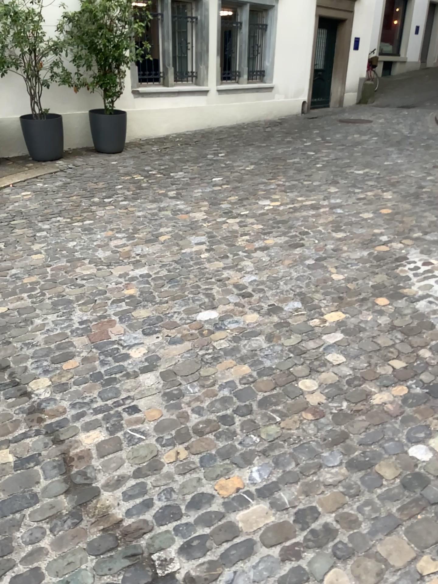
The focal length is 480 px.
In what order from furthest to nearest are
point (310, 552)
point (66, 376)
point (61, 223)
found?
point (61, 223)
point (66, 376)
point (310, 552)

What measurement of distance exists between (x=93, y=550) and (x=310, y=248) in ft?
9.07

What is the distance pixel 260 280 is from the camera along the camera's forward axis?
3.31 metres

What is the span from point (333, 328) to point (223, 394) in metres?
0.85

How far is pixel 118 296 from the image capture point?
10.2ft

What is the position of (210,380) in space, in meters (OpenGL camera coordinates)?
(-0.04, -0.47, -2.36)

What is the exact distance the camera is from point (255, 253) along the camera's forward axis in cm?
373

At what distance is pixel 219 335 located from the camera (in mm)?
2713

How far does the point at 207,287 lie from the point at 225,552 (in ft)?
6.17

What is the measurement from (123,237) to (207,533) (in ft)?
9.01

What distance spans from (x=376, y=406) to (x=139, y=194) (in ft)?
11.4

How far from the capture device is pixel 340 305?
2.99 m

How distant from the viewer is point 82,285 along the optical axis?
3.26m

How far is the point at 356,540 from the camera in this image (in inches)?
62.6

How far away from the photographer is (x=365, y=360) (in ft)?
8.16

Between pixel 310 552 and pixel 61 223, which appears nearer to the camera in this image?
pixel 310 552

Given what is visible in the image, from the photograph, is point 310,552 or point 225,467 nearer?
point 310,552

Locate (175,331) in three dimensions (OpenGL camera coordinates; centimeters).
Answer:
(-24, -26, -275)

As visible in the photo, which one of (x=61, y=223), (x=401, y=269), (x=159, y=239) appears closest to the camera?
(x=401, y=269)

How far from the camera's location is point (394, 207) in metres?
4.79

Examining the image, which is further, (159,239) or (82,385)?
(159,239)

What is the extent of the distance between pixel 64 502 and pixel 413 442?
1.37 m

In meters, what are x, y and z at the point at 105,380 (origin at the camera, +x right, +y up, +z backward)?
(-0.55, -0.47, -2.37)
